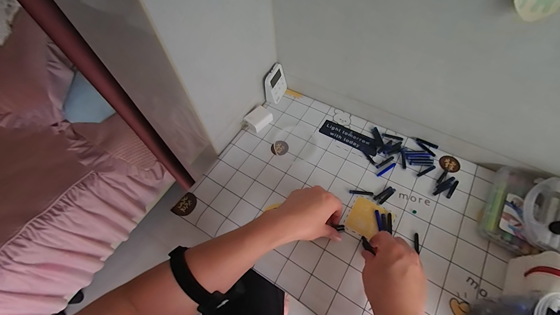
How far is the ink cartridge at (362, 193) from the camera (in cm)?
50.4
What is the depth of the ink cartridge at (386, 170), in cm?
52.8
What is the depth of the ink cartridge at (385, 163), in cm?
53.7
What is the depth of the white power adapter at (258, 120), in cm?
60.4
